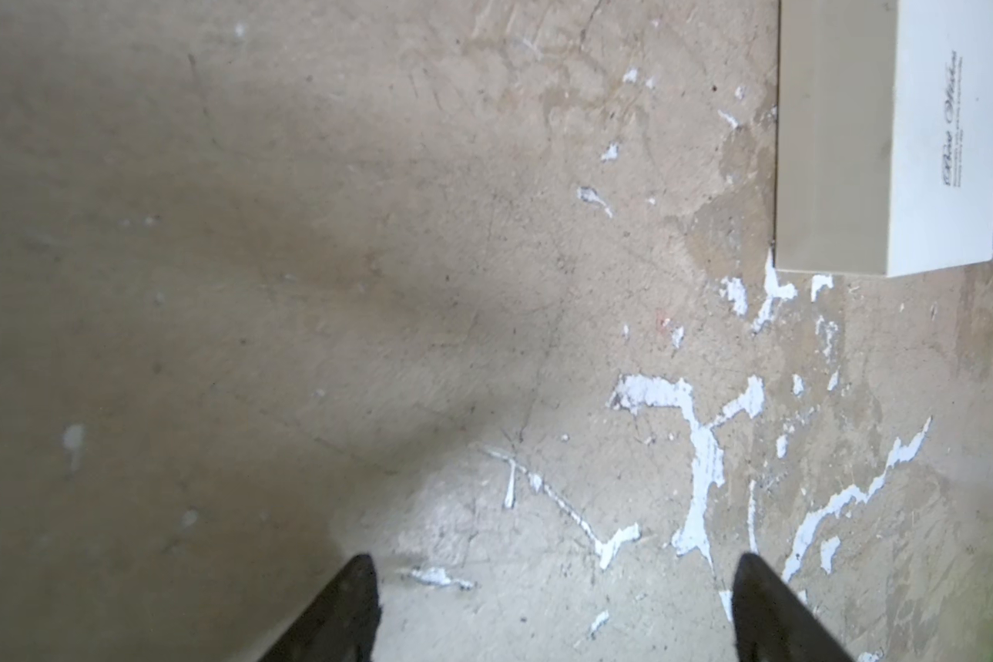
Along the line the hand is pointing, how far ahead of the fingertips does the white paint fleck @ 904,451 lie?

Around 13.3 cm forward.

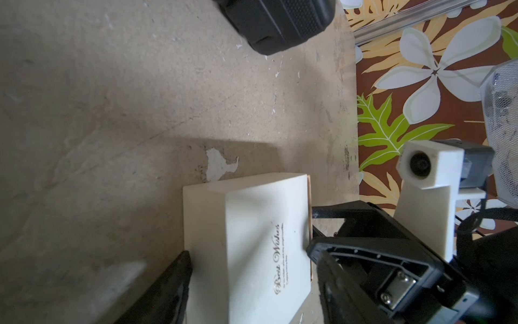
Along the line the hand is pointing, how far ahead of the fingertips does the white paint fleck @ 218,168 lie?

Around 4.5 cm forward.

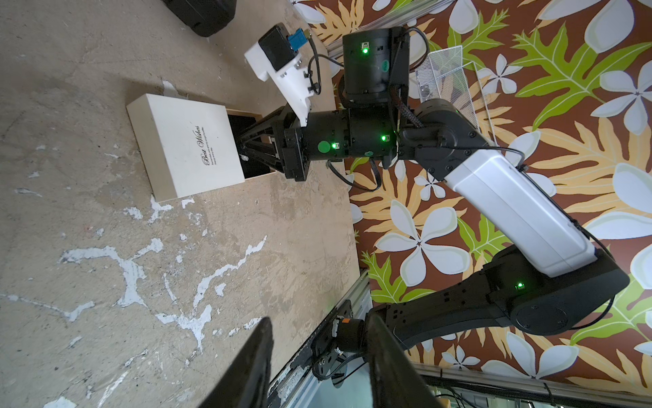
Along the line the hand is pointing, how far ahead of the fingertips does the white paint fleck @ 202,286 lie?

Around 13.2 cm forward.

